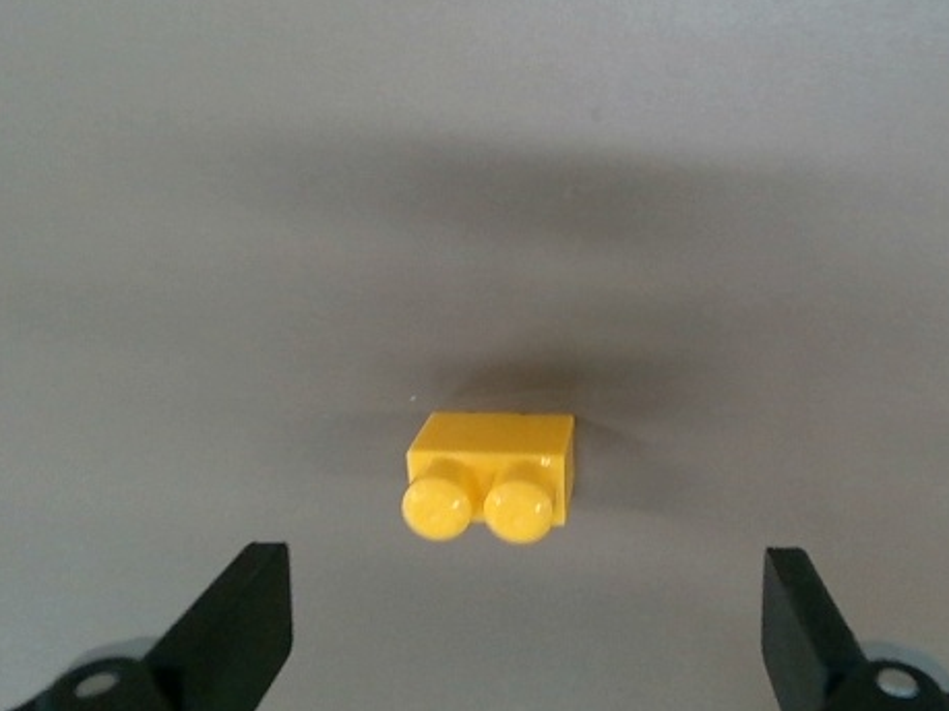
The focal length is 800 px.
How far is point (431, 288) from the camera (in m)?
0.329
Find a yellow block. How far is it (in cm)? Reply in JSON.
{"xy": [499, 470], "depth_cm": 30.9}
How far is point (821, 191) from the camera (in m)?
0.307
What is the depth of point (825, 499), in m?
0.340
